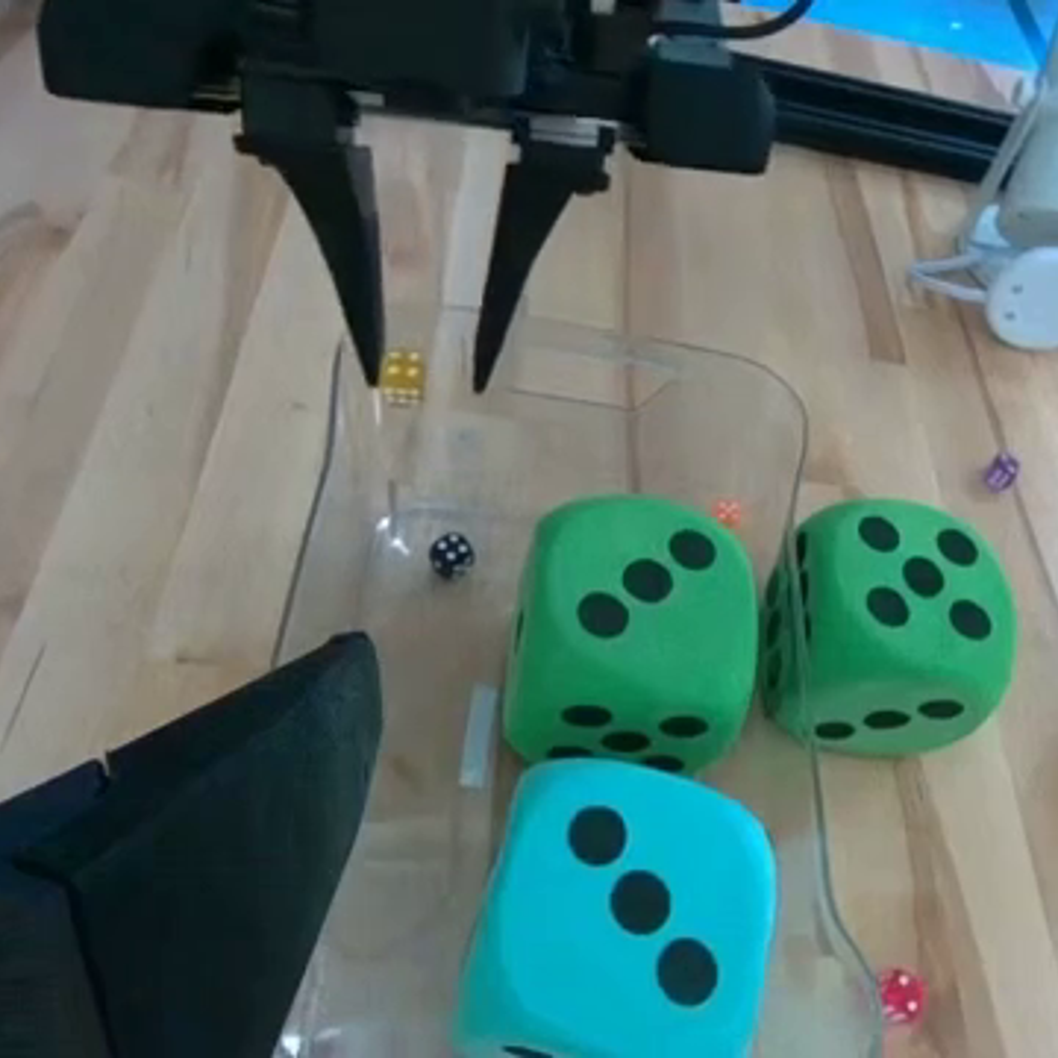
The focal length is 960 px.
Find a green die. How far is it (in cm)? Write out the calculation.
Position in the image: (909, 615)
Edges: (889, 501), (889, 753)
Size in the image = 753 - 501 = 252 px
Actual size ≈ 10.0 cm
Depth = focal length · actual size / size in the image = 960 · 10.0 / 252 = 38.1 cm
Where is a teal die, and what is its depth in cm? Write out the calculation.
Position in the image: (615, 971)
Edges: (483, 909), (774, 909)
Size in the image = 774 - 483 = 291 px
Actual size ≈ 8.0 cm
Depth = focal length · actual size / size in the image = 960 · 8.0 / 291 = 26.4 cm
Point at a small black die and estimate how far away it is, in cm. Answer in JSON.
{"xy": [451, 553], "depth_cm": 39.0}
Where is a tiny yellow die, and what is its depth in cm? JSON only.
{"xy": [398, 383], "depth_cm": 29.0}
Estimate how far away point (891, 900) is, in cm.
36.6
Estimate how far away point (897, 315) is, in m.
0.578
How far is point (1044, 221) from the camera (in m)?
0.540
